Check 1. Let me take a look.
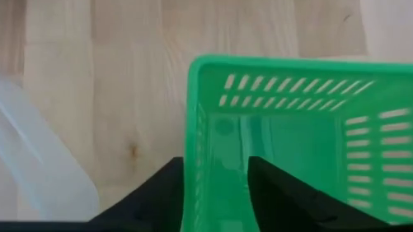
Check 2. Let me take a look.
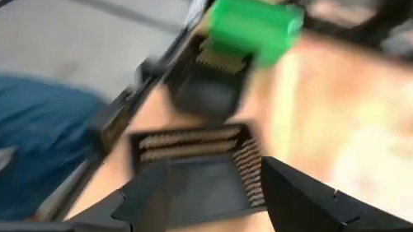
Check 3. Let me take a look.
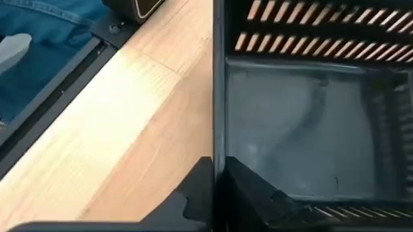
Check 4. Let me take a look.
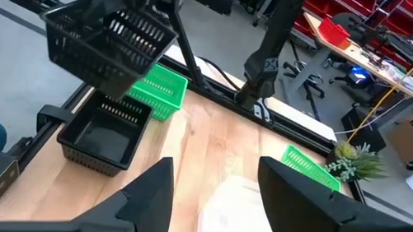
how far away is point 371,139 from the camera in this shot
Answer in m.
2.776 m
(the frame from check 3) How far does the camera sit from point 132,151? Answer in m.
0.146 m
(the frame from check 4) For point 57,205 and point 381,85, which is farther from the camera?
point 381,85
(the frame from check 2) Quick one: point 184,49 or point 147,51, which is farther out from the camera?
point 147,51
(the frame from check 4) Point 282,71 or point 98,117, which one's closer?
point 98,117
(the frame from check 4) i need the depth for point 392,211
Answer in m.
2.305 m
